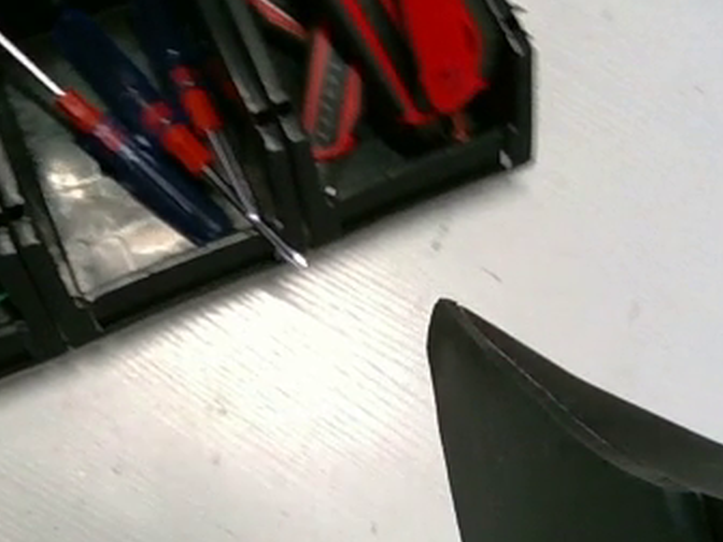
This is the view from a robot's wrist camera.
How far away from the viewer does pixel 265,11 sit? A rough figure will do. -> 0.43 m
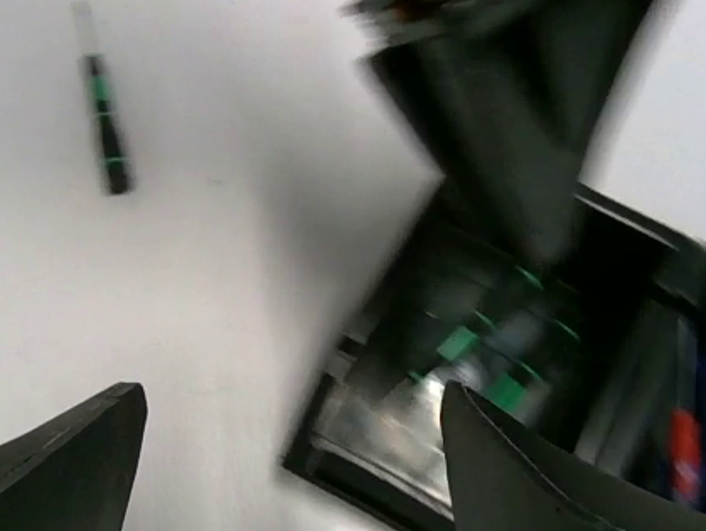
How far away from the viewer does pixel 445,280 sit? A rough figure will do. -> 0.38 m
